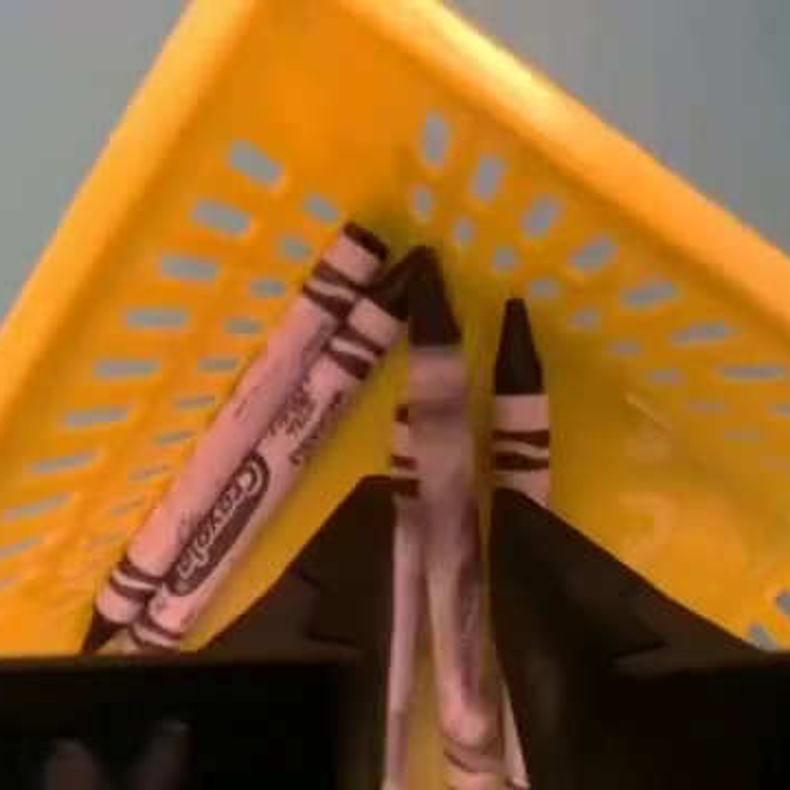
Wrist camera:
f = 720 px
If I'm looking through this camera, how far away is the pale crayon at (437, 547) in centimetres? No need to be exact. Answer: 10
